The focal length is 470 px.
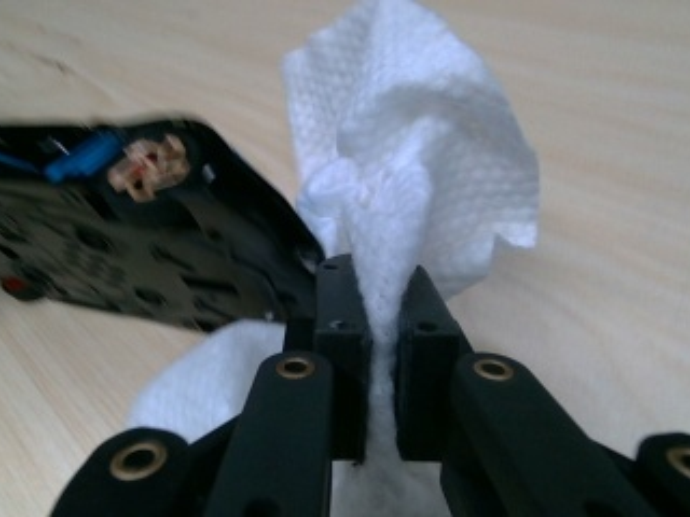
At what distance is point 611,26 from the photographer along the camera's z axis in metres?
0.213

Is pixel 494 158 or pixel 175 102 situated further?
pixel 175 102

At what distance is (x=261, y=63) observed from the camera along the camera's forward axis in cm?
24.1

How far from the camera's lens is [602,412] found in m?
0.115

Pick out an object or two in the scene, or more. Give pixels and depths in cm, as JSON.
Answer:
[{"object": "white wipe", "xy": [423, 184], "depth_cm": 9.4}]

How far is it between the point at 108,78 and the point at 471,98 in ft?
0.785

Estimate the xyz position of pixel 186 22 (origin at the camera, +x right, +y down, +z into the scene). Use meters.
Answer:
(-0.100, -0.148, 0.287)

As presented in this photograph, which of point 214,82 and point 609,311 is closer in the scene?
point 609,311

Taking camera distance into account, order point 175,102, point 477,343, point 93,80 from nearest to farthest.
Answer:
point 477,343
point 175,102
point 93,80

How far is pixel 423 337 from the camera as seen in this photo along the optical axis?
74 mm

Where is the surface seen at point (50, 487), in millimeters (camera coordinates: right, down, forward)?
(-79, 62, 121)

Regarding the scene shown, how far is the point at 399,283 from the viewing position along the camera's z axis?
88mm

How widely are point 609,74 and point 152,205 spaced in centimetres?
18.6

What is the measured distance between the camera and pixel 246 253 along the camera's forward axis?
10.8 centimetres

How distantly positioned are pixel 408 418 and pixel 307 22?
0.245 metres

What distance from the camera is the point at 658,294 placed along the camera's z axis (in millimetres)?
132

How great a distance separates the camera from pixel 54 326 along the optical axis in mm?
154

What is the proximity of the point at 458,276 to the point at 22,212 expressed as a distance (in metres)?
0.108
